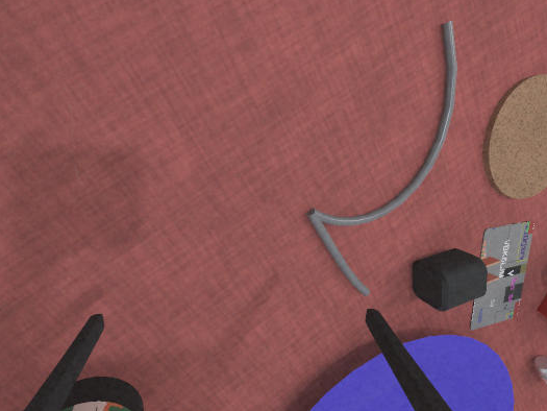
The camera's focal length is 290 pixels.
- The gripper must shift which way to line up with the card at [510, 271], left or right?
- Right
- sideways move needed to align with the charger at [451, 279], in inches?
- Right: 5.2 inches
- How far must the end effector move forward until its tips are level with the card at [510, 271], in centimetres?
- Approx. 11.3 centimetres
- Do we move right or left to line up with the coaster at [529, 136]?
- Right
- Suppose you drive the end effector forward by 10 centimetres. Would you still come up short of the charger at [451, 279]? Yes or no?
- No
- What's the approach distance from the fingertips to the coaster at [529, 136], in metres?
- Approx. 0.118 metres
